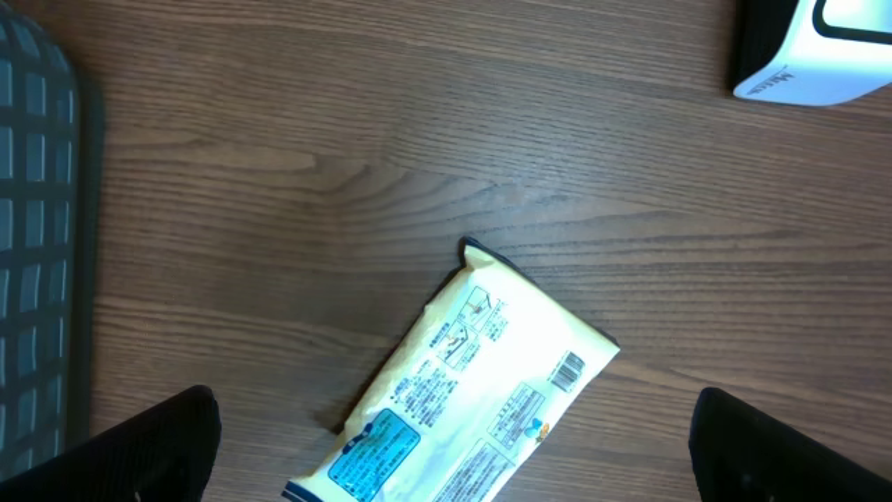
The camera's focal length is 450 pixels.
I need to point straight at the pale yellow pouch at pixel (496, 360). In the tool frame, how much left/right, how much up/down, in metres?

Right: 0.035 m, then down: 0.136 m.

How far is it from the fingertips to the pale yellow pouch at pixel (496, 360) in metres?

~0.230 m.

